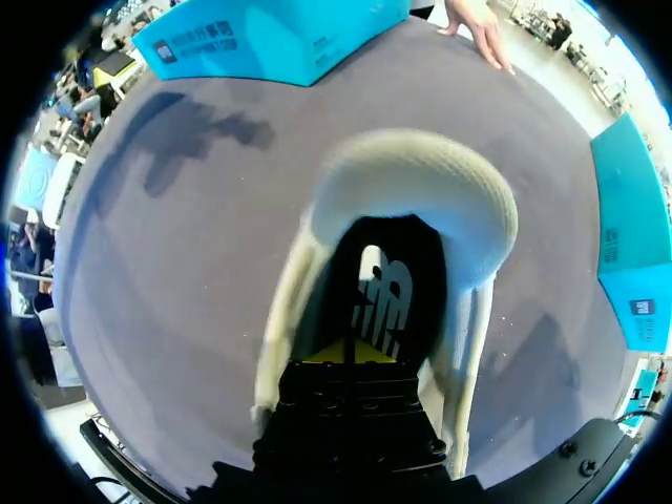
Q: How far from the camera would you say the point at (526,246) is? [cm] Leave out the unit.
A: 15.0
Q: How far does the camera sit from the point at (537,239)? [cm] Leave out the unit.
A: 15.1
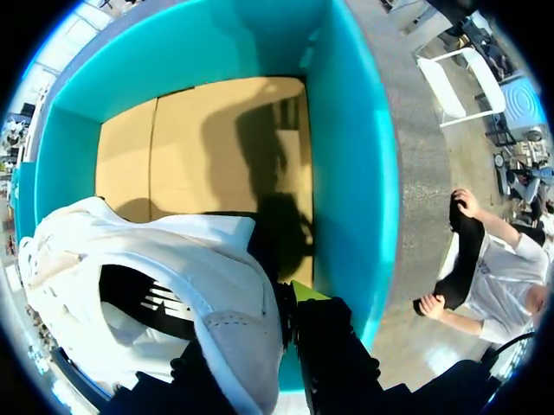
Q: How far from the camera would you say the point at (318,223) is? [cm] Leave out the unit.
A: 18.7
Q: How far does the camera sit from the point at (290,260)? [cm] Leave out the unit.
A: 20.6
